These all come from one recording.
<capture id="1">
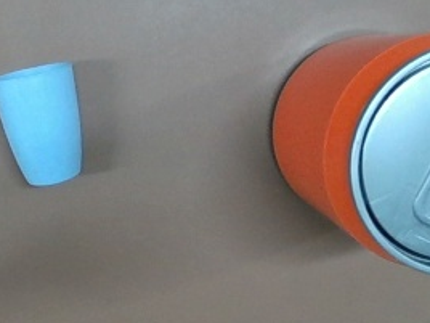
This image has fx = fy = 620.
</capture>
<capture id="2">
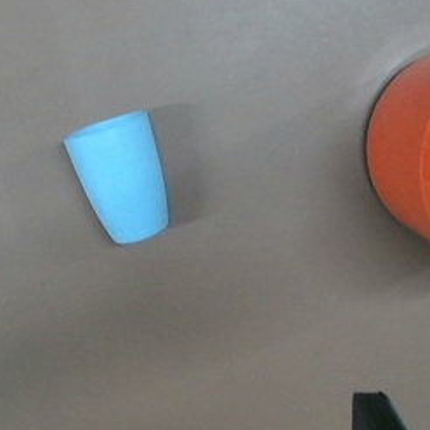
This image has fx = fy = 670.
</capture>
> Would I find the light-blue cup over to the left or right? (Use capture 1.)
left
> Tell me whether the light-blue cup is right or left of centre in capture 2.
left
